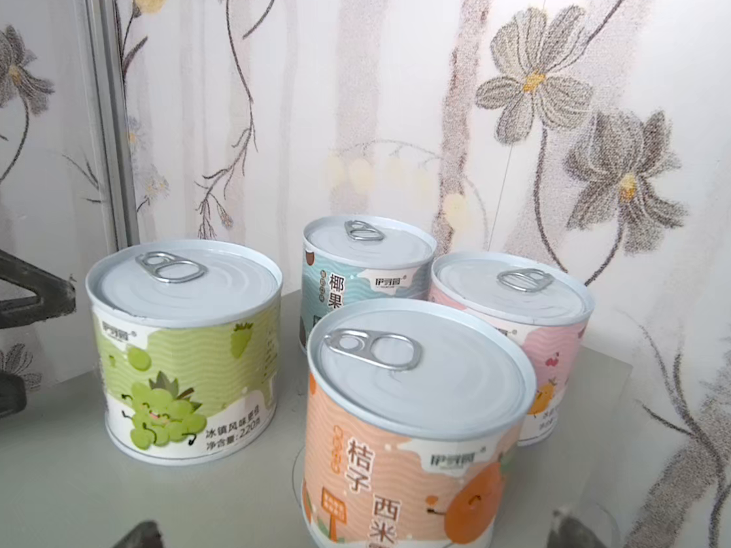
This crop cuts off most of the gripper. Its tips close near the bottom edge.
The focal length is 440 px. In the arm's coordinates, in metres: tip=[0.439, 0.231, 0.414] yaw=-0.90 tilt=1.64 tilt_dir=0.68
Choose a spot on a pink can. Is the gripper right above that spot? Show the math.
Pink can: pixel (506, 289)
Where the gripper would land: below the image
Gap right in the image ~ 0.073 m
Gap up in the image ~ 0.127 m
Image right, in the arm's axes = (cos(yaw), sin(yaw)) = (cos(-0.90), sin(-0.90)) = (0.622, -0.783)
Image up, in the arm's axes = (-sin(yaw), cos(yaw)) = (0.783, 0.622)
Move = gap right * image right + gap up * image up = 0.073 * (0.622, -0.783) + 0.127 * (0.783, 0.622) = (0.145, 0.022) m
New position = tip + move = (0.439, 0.231) + (0.145, 0.022) = (0.584, 0.253) m
Length of the move = sqrt(0.145**2 + 0.022**2) = 0.147 m
Lined up (within 0.02 m)? 0.147 >= 0.02, so no
